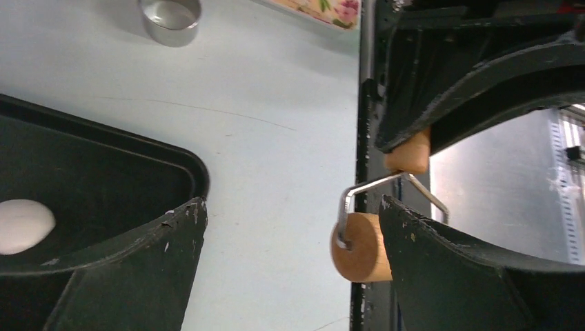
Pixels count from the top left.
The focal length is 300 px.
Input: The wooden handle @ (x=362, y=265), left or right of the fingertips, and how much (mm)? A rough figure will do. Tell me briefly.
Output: It comes to 39mm to the right.
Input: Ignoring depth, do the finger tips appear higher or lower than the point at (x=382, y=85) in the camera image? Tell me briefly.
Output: In the camera image, the finger tips appear lower than the point at (x=382, y=85).
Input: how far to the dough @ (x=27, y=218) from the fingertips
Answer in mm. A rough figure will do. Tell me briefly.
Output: It's 253mm.
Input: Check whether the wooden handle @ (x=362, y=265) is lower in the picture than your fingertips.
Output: Yes.
